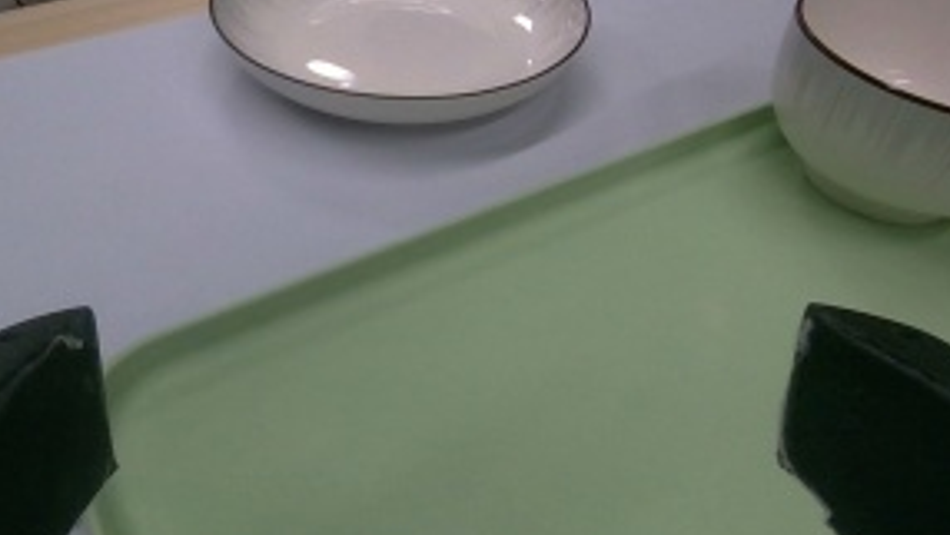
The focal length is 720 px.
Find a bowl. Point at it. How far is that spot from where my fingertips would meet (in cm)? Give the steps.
Where the fingertips would meet: at (433, 334), depth: about 11.4 cm
Bowl: at (403, 24), depth: about 37.6 cm
Ahead = object depth - fingertip depth = 37.6 - 11.4 = 26.2 cm
Right of the fingertips: about 0.7 cm
Down from the fingertips: about -14.4 cm
Distance = sqrt(ahead^2 + right^2 + down^2) = sqrt(26.2^2 + 0.7^2 + (-14.4)^2) = 29.9 cm
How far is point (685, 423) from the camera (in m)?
0.22
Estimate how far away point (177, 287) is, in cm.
25.4
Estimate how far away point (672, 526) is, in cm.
19.4
